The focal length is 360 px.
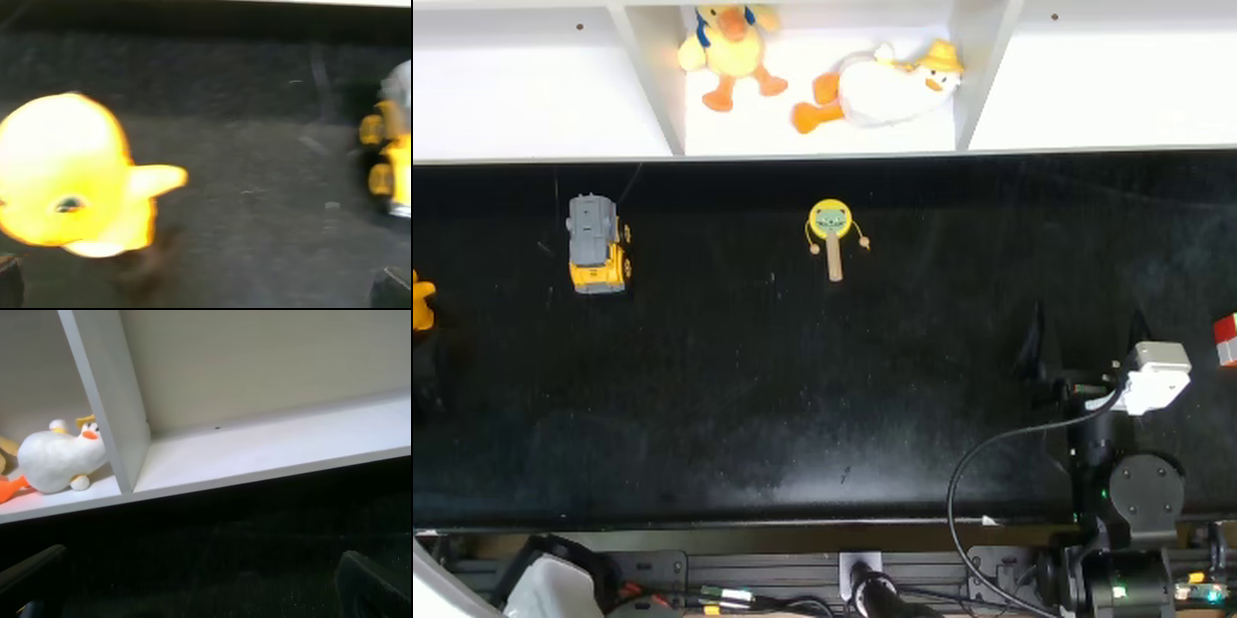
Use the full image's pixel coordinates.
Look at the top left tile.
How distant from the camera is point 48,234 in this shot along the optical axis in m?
0.14

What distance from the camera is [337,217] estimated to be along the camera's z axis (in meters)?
0.27

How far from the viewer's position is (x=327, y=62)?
1.148 ft

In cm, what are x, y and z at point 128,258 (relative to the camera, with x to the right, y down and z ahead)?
(-5.6, 7.5, 25.5)

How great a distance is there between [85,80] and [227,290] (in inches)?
9.05

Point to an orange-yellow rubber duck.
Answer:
[64,186]

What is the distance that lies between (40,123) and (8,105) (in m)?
0.22

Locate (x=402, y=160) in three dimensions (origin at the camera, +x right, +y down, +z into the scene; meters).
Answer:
(0.135, 0.005, 0.258)

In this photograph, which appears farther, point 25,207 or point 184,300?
point 184,300

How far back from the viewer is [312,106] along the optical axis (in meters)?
0.32

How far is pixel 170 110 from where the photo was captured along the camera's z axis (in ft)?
1.06

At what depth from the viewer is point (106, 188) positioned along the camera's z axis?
15.1 cm

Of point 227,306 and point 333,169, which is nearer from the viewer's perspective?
point 227,306

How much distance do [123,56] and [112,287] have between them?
0.22 m

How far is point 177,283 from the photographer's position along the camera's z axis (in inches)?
9.70

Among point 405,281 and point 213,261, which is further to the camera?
point 213,261

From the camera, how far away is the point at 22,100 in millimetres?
329
